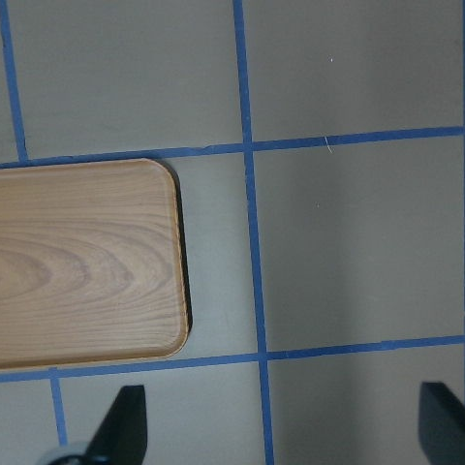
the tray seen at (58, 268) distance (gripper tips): 410 mm
